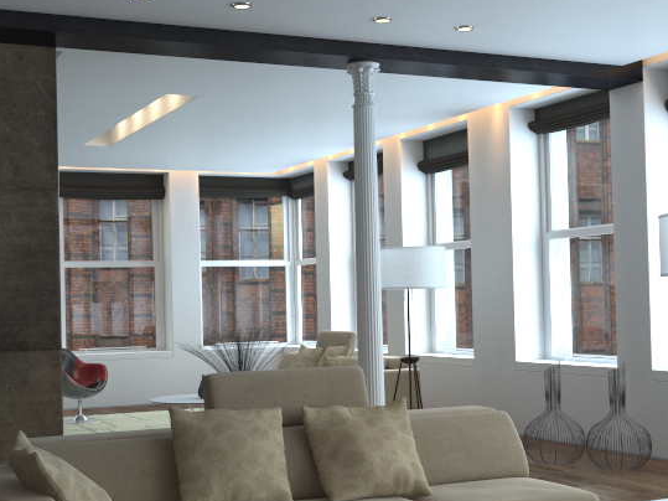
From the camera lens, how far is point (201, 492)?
4.46 m

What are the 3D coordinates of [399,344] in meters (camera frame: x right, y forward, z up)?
(0.72, 11.95, -1.02)

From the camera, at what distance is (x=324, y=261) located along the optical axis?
1369 centimetres

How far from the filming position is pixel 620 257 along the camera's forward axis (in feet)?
28.6

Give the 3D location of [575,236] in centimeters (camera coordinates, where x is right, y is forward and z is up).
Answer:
(214, 974, 12)

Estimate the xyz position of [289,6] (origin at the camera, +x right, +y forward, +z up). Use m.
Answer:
(-0.26, 6.52, 1.43)

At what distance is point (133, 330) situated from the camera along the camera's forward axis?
14.3 metres

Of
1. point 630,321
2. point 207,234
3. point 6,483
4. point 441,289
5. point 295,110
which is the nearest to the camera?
point 6,483

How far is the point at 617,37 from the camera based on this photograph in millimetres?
7499

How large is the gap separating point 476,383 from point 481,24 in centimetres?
449

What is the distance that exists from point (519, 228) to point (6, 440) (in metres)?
5.20

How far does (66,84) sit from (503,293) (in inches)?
170

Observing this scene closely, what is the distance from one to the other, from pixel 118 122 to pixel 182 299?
170 inches

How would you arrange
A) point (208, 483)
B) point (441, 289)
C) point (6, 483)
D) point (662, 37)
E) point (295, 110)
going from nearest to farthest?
point (6, 483), point (208, 483), point (662, 37), point (295, 110), point (441, 289)

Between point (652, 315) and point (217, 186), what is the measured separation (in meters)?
7.70

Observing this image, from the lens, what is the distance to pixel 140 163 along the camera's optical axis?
1334cm

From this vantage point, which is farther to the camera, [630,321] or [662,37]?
[630,321]

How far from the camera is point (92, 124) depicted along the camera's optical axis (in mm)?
10490

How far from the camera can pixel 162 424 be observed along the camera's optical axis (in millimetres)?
11430

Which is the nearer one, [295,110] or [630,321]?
[630,321]

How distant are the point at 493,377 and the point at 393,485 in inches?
223

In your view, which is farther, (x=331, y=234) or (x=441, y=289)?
(x=331, y=234)

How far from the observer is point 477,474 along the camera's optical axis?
5.18 metres
